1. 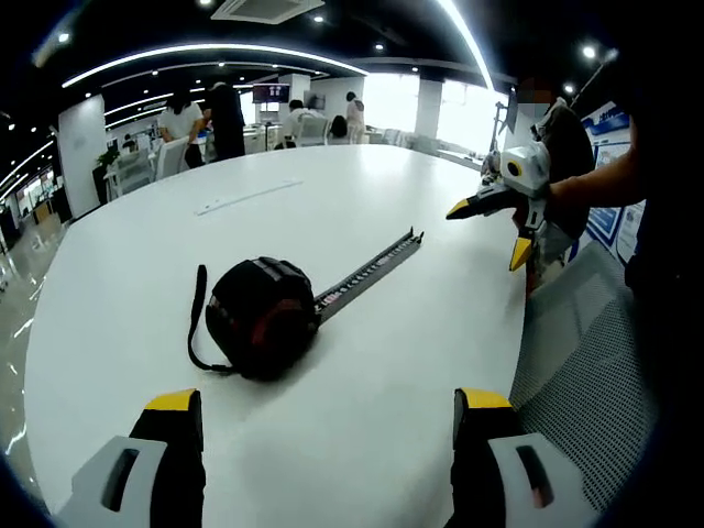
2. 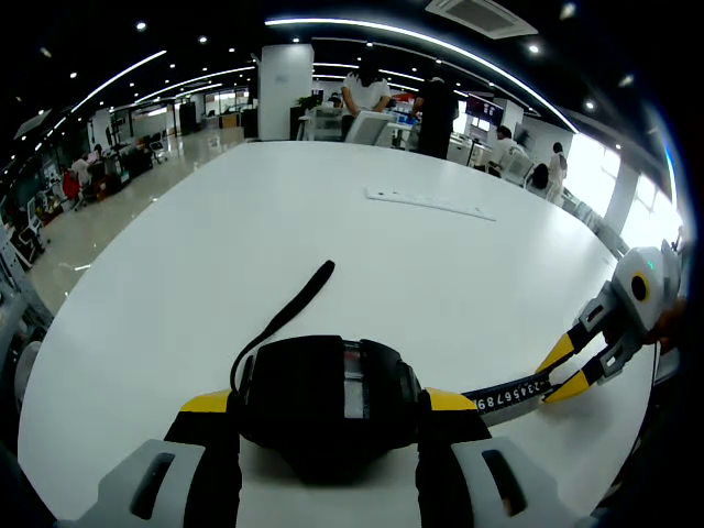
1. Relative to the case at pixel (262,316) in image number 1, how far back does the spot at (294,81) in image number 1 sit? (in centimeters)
393.5 cm.
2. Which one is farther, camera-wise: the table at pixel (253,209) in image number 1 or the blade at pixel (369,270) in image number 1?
The table.
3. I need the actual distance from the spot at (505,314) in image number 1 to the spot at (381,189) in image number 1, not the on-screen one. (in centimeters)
43.1 cm.
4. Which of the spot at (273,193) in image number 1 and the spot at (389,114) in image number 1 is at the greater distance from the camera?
The spot at (389,114) in image number 1.
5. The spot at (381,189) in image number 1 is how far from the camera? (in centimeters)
55.9 cm.
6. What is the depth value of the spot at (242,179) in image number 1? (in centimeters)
61.0 cm.
